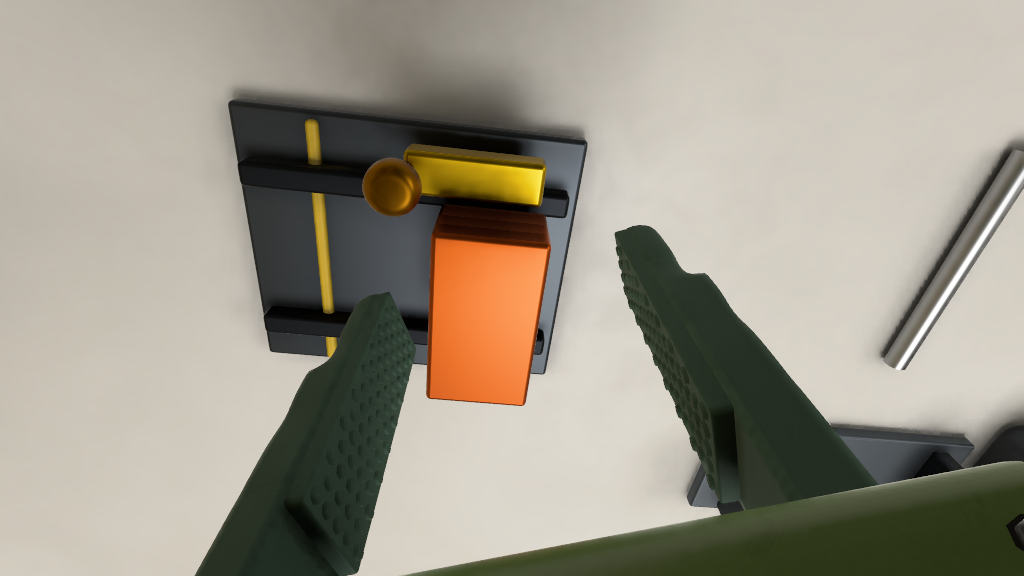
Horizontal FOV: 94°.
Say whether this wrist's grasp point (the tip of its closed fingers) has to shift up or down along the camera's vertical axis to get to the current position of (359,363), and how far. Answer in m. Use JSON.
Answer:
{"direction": "down", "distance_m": 0.019}

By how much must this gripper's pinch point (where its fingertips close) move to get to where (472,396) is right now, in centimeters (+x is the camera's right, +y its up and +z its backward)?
(-1.5, -4.4, -4.3)

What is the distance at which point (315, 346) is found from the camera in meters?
0.238

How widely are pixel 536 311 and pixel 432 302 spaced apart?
3.7cm

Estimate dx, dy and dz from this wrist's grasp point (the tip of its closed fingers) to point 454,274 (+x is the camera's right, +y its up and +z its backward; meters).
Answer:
(-0.018, 0.003, -0.016)

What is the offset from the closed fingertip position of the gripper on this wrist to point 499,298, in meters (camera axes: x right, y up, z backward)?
(-0.003, -0.005, -0.020)

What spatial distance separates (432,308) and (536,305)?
1.44 inches

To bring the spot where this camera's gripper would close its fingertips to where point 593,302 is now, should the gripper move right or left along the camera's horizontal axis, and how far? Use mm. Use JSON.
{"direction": "right", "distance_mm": 41}

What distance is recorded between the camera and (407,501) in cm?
30.9

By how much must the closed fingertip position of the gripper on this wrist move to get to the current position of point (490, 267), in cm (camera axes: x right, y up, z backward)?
(-0.6, 0.5, -1.5)

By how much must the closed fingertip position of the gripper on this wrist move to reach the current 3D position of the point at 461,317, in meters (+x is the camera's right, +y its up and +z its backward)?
(-0.017, -0.012, -0.024)

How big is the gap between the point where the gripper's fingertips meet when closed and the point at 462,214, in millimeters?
39

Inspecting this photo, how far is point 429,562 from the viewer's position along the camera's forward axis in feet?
1.121

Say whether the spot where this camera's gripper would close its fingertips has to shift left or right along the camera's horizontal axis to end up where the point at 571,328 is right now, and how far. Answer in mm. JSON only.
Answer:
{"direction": "right", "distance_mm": 31}

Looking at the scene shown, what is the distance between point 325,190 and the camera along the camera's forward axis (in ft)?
0.618

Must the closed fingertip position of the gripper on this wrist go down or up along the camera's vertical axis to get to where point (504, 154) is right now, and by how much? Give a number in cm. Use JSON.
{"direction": "up", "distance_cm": 4.7}

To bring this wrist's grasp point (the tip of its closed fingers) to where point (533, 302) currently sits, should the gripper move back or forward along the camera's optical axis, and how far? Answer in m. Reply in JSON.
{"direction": "forward", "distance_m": 0.021}

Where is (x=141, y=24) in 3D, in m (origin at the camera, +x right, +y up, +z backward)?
(-0.136, 0.097, -0.176)

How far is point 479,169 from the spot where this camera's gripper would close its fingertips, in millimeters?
46

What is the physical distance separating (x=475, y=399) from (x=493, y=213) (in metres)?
0.073
